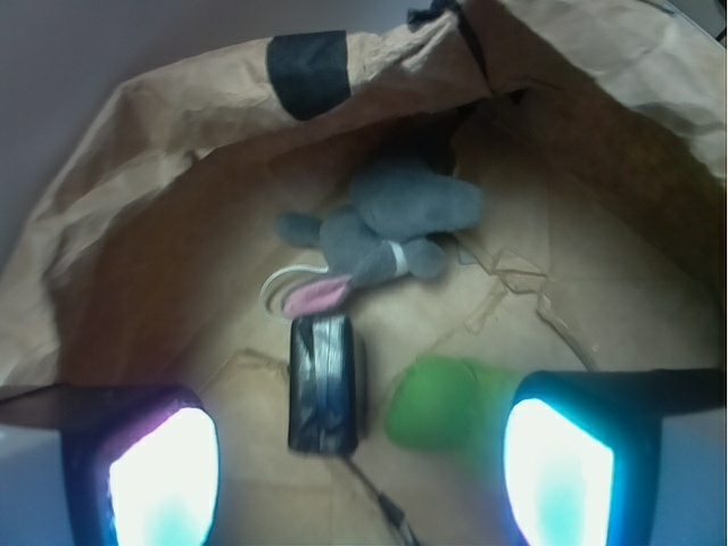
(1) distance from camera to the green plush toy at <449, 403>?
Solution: Looks like 13.1 centimeters.
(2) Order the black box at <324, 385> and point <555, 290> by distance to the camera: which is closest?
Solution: The black box at <324, 385> is nearer the lens.
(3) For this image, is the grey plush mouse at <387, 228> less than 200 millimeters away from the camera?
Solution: Yes
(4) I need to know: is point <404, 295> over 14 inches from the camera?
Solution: No
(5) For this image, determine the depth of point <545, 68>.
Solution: Around 7.5 centimeters.
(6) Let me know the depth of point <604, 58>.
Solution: 6.2 centimeters or so.
